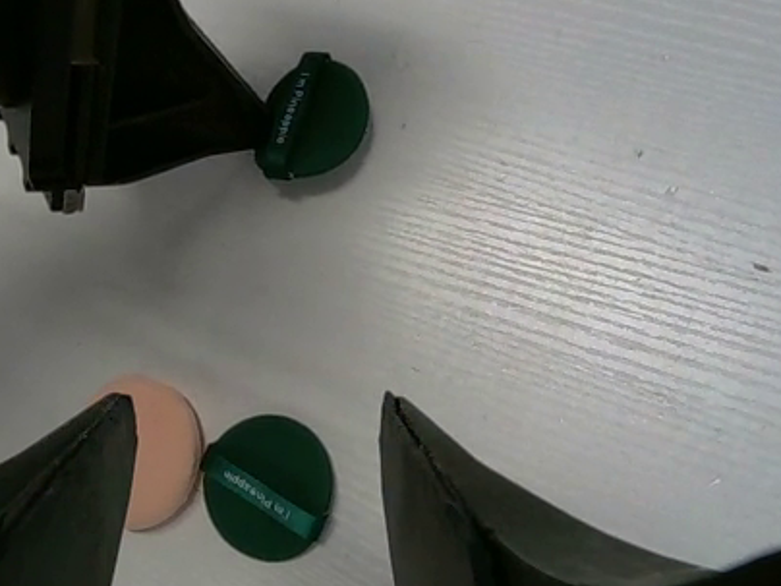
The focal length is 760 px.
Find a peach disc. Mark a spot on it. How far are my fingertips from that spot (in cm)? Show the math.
Where the fingertips would meet: pixel (256, 413), depth ≈ 14.9 cm
Peach disc: pixel (155, 455), depth ≈ 29.4 cm
Forward = object depth - fingertip depth = 29.4 - 14.9 = 14.5 cm
Right of the fingertips ≈ -4.5 cm
Down from the fingertips ≈ 3.2 cm
Distance = sqrt(forward^2 + right^2 + down^2) = sqrt(14.5^2 + (-4.5)^2 + 3.2^2) = 15.5 cm
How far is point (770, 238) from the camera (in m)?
0.227
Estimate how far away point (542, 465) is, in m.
0.244
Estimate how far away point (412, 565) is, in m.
0.113
